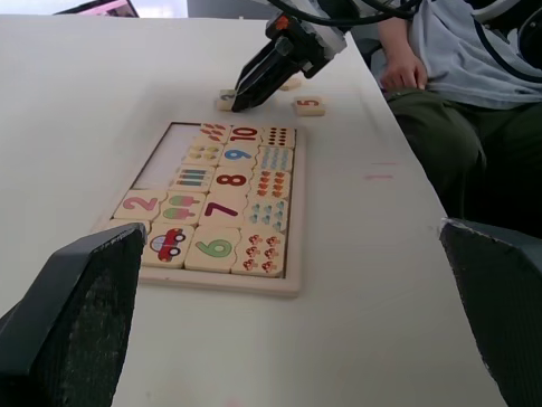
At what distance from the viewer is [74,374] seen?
0.06m

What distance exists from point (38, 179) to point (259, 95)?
8.13 inches

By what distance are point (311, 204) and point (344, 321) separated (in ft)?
0.33

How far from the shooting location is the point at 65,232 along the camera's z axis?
0.27 metres

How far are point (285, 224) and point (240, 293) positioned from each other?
0.195 ft

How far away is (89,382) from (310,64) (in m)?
0.37

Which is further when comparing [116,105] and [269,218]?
[116,105]

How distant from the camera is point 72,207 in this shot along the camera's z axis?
0.29 metres

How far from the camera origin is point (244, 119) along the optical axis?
1.346ft

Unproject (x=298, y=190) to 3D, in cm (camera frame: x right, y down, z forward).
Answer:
(1.9, -0.9, 31.0)

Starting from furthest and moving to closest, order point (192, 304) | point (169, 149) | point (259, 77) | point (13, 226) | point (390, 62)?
point (390, 62), point (259, 77), point (169, 149), point (13, 226), point (192, 304)

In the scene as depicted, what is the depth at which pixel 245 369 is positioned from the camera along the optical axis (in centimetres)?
19.5

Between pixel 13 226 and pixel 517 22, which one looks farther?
pixel 517 22

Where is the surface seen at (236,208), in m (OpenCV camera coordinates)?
(-0.022, 0.003, 0.284)

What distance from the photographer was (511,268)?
3.06 inches

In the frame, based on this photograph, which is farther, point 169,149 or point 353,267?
point 169,149

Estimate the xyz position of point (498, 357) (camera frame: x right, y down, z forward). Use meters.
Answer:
(0.042, 0.028, 0.082)

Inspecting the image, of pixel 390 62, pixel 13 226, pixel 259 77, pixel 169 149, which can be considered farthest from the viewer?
pixel 390 62

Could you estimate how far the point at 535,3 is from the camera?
342mm

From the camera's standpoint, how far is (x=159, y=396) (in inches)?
7.18

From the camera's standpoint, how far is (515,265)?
3.01 inches

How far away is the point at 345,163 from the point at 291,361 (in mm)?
186

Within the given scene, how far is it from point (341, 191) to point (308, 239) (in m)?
0.06
